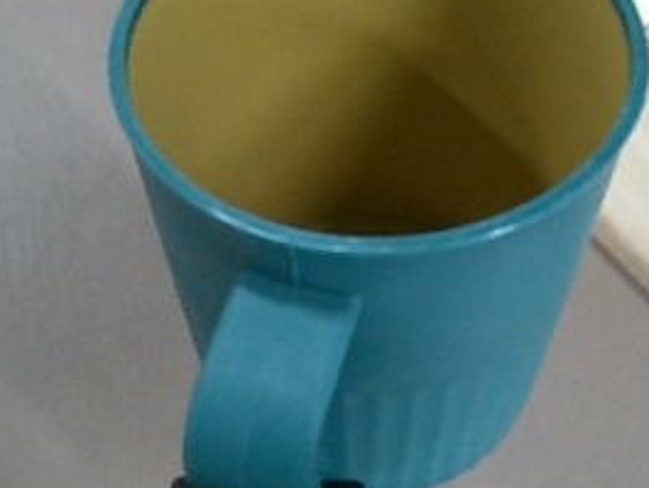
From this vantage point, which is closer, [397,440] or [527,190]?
[397,440]

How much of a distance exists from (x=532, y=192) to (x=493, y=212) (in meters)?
0.02

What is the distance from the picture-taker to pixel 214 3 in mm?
171

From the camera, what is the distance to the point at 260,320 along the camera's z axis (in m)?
0.13

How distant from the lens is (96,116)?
36.0 cm

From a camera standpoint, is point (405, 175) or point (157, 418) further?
point (157, 418)

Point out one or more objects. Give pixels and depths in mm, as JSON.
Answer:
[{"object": "cup", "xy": [368, 180], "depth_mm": 222}]

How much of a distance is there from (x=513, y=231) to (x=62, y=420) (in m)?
0.23

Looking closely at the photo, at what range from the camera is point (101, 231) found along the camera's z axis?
1.129 feet

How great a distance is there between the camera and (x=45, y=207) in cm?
34.4

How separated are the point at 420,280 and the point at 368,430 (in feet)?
0.14

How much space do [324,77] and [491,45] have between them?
3.7 centimetres

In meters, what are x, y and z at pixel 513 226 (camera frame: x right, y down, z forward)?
(0.025, -0.002, 0.124)

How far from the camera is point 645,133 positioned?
0.38 meters

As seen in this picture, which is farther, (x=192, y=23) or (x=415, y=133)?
(x=415, y=133)

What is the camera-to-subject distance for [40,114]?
1.170 ft

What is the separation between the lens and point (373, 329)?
5.33 inches

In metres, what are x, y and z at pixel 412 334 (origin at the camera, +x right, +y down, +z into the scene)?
(0.013, 0.013, 0.137)
